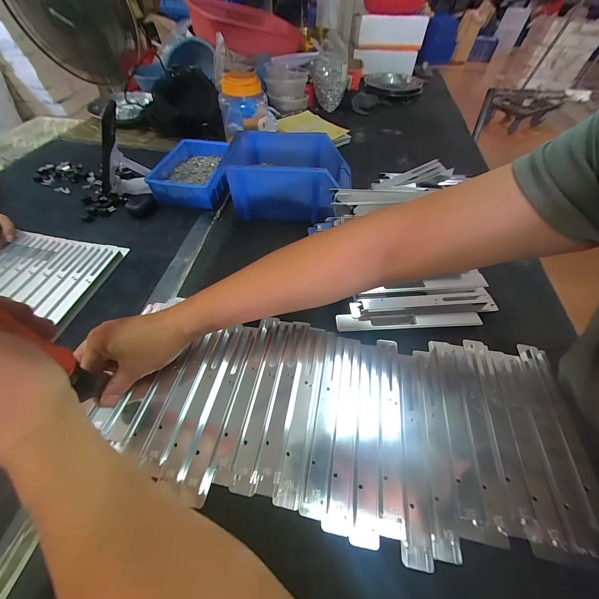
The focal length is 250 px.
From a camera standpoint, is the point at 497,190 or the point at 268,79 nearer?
the point at 497,190

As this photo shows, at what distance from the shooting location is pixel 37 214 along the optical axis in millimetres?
511

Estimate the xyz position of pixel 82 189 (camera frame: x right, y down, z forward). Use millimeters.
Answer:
(-482, -244, 566)

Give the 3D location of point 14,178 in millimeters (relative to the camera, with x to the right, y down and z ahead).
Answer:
(-648, -274, 579)

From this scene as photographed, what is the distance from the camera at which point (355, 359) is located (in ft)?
1.125

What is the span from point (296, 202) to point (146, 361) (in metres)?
0.364

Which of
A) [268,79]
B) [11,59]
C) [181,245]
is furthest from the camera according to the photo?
[11,59]

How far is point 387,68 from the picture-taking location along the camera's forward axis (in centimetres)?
97.7

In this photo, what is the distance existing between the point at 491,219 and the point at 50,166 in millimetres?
876

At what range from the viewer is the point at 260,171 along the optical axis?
0.437 meters

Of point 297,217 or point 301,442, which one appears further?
point 297,217

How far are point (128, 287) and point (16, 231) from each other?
255 millimetres

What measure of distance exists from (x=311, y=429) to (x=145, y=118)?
89.9 centimetres

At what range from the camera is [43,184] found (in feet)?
1.878

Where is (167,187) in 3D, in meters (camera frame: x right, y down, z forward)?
(-0.260, -0.220, 0.503)

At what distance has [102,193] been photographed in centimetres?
53.7

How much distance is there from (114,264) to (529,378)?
656 millimetres

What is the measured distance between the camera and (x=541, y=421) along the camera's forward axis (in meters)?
0.312

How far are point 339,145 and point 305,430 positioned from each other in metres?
0.732

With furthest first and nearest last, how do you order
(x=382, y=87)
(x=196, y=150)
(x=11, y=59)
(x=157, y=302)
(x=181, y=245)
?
(x=11, y=59) → (x=382, y=87) → (x=196, y=150) → (x=181, y=245) → (x=157, y=302)

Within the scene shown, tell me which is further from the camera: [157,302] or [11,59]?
[11,59]

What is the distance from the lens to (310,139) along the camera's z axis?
1.717ft

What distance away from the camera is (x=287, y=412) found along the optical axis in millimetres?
303
